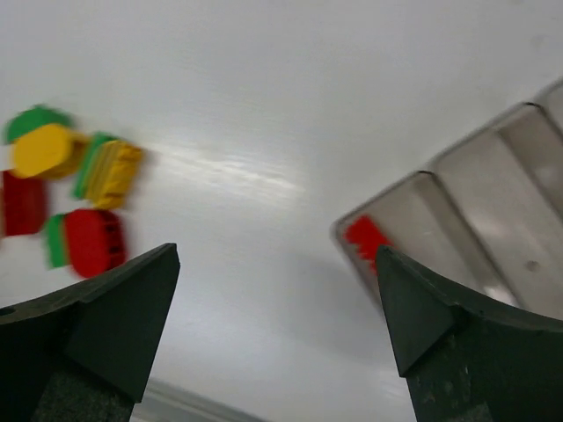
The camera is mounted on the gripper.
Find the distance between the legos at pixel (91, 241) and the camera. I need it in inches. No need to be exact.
Somewhere near 12 in.

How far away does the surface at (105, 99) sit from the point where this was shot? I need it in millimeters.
Approximately 330 mm.

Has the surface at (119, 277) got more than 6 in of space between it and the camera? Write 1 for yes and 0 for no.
0

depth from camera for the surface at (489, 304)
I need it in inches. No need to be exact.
It's about 3 in away.

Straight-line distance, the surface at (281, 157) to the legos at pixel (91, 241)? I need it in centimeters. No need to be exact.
Roughly 18 cm.

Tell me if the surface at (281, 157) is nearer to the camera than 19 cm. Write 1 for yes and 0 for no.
0

